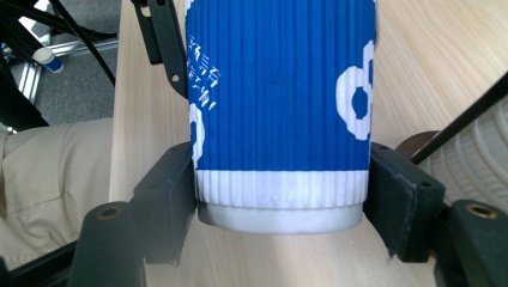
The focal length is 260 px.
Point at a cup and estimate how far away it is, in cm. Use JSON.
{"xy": [282, 90], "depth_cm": 6.9}
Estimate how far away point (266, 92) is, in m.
0.069
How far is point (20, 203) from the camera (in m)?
0.288
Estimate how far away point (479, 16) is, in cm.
29.7
